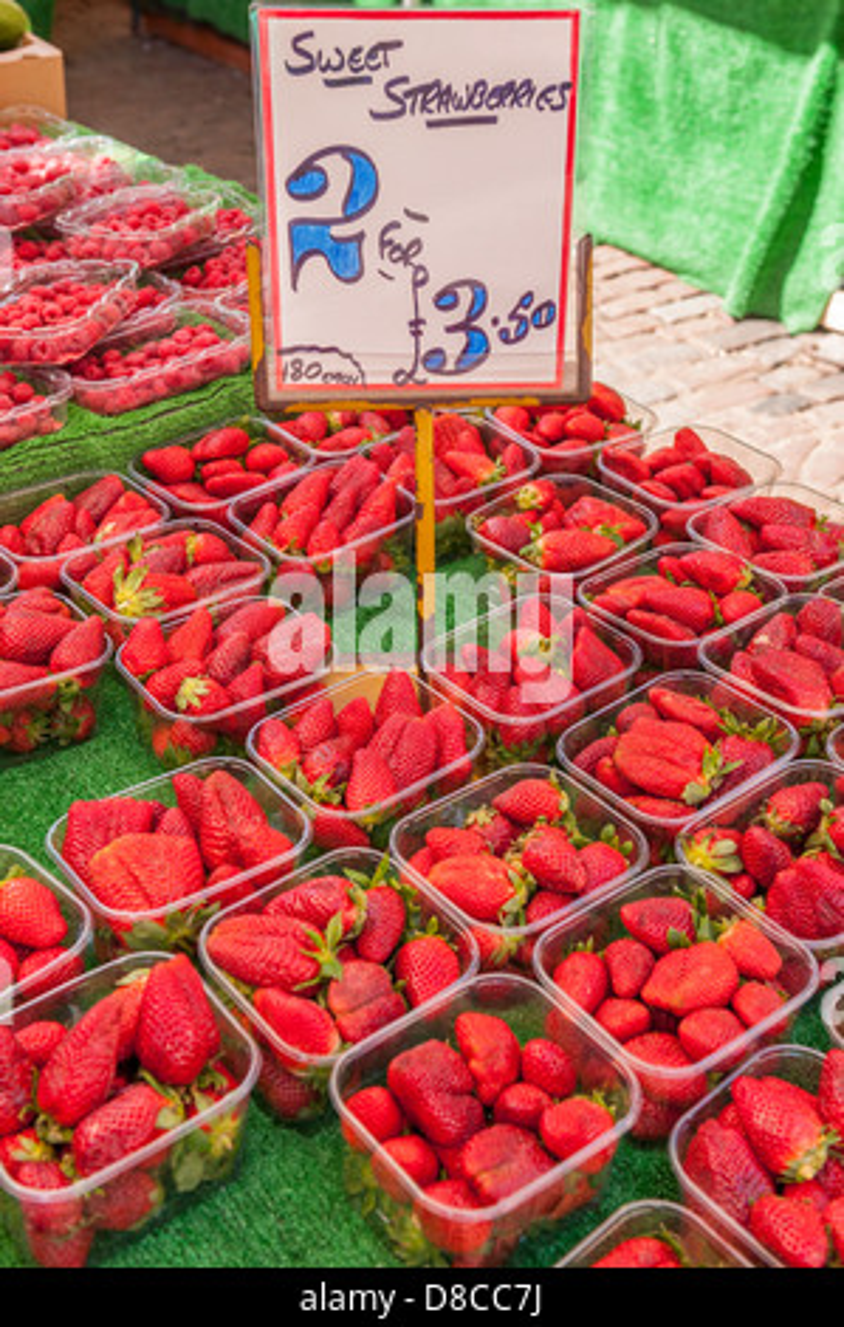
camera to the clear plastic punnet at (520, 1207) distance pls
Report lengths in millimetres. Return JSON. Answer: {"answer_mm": 882}
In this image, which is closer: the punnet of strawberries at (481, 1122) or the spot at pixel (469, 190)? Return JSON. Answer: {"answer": "punnet of strawberries at (481, 1122)"}
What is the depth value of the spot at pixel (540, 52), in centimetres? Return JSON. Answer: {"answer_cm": 105.4}
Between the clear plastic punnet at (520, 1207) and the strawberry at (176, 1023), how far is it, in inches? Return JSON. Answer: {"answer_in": 6.8}
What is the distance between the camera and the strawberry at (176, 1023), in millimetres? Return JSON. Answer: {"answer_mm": 918}
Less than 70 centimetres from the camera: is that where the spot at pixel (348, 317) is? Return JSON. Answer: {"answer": false}
